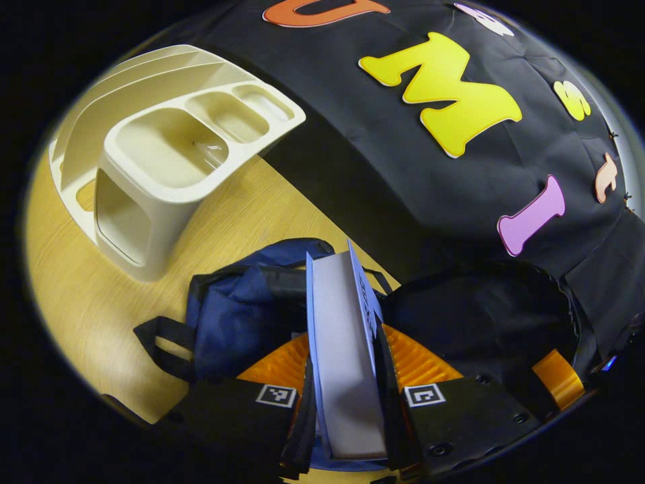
Need the closer of the book at (343, 349) and the bag at (241, 316) to the camera.
A: the bag
B: the book
Answer:
B
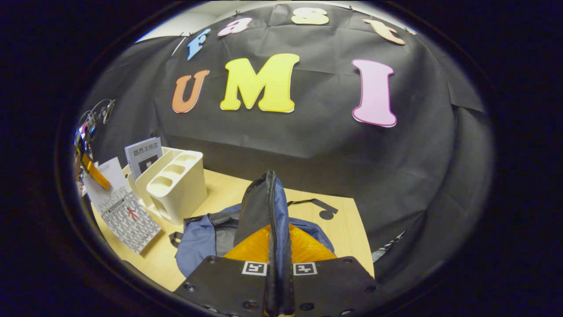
Need the closer of point (217, 183) and the schoolbag at (206, 242) to the camera.
A: the schoolbag at (206, 242)
B: point (217, 183)
Answer:
A
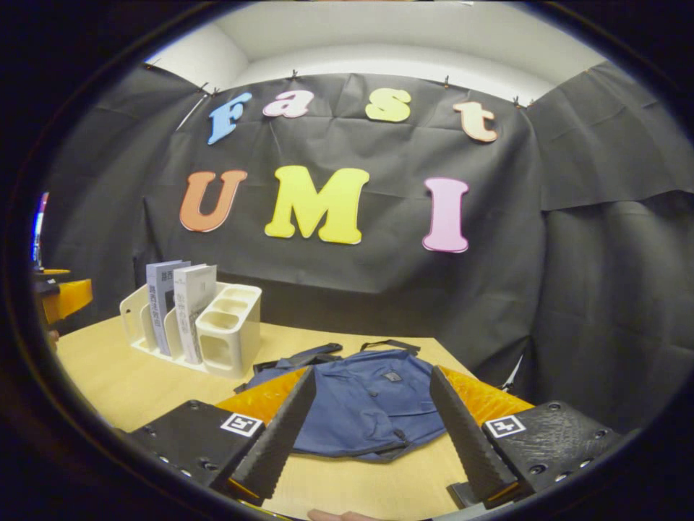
Need the closer of point (306, 365) and the shelf at (202, 325) to the camera.
A: the shelf at (202, 325)
B: point (306, 365)
Answer:
A
